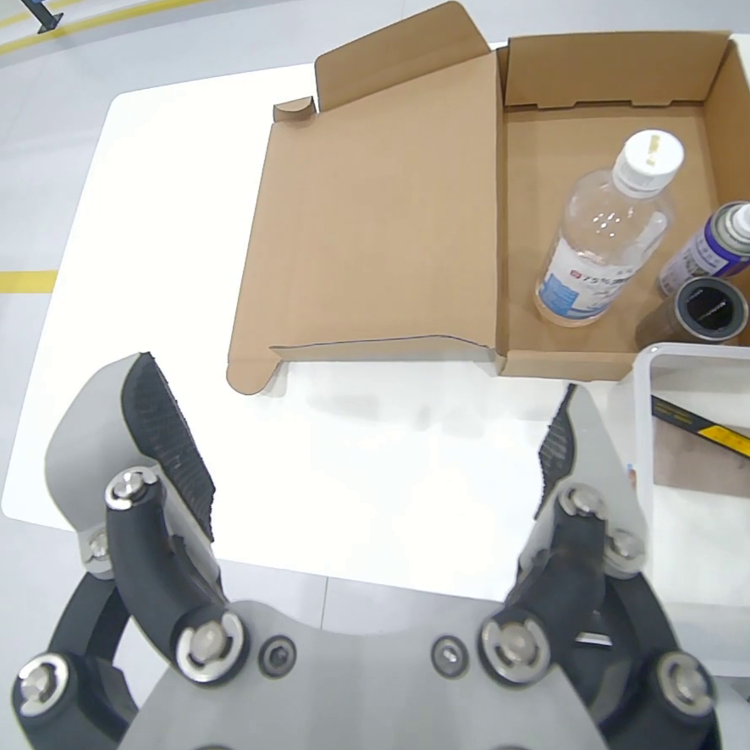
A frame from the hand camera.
true width of the bottle:
0.063 meters
distance between the spray can @ [719, 246] and the bottle @ [609, 243]:
0.106 meters
the dark canister depth:
0.295 meters
